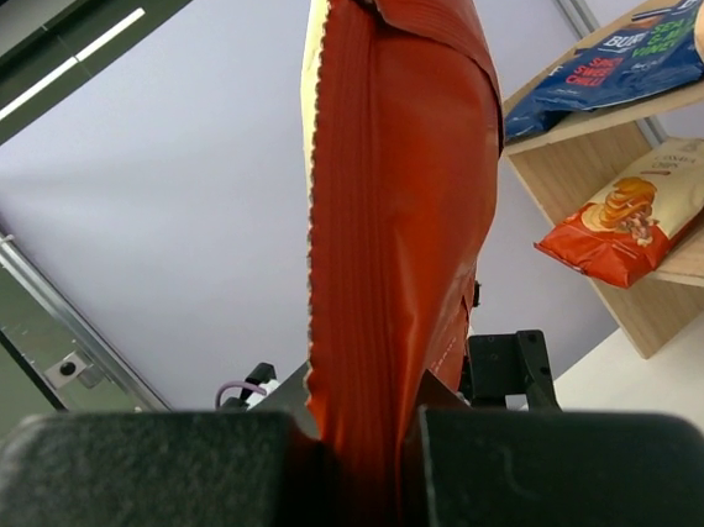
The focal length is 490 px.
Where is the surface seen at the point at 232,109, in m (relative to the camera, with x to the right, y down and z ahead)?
(-0.204, -0.265, 0.833)

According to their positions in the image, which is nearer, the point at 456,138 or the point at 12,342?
the point at 456,138

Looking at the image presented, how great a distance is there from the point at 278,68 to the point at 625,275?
2.076ft

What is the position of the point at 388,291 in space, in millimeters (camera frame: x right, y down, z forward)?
(6, 5, 78)

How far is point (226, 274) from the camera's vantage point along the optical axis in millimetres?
864

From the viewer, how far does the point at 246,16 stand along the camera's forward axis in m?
0.817

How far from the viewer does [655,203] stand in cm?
59.9

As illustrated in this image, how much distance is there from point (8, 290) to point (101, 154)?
1.819m

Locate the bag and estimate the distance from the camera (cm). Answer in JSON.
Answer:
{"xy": [384, 206], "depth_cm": 8.1}

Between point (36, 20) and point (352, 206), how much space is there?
104.18 inches

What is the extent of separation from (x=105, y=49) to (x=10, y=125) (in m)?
0.549

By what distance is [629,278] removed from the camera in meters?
0.574

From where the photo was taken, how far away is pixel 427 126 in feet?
0.289

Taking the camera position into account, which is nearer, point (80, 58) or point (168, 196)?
point (168, 196)

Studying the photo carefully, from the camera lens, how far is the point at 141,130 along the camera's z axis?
0.824 m

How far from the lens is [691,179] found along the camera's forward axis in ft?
1.915

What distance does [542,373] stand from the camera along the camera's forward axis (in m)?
0.360

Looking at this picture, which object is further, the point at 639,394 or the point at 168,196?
the point at 168,196
